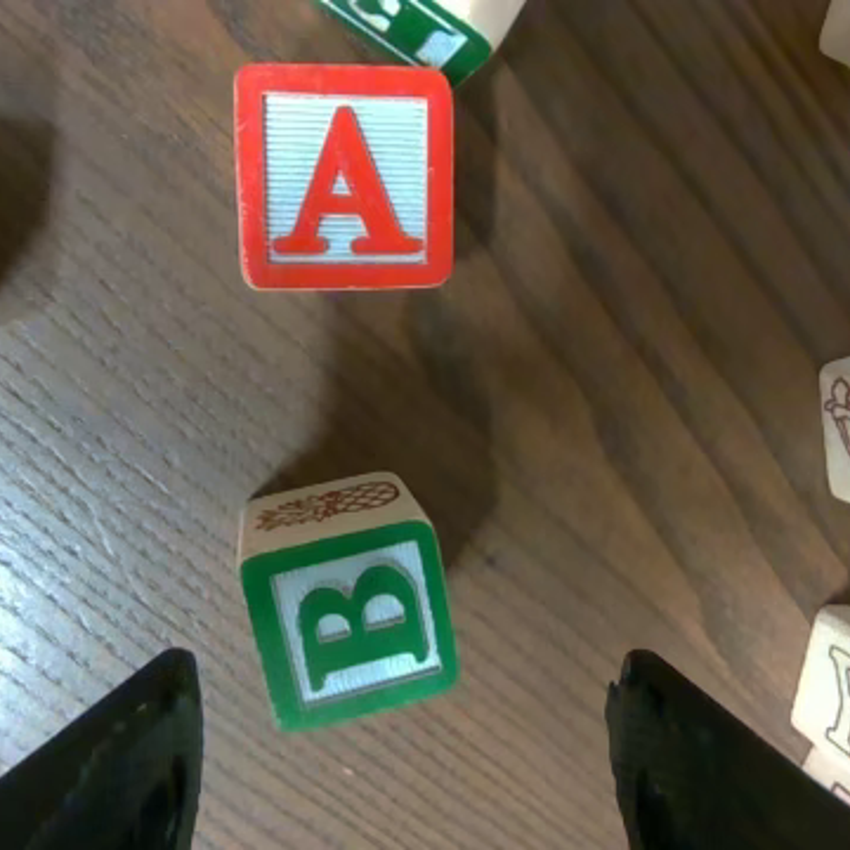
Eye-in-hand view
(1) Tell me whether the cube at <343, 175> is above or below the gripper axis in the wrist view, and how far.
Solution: 57 mm up
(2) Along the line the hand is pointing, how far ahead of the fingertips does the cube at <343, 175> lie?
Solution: about 38 mm
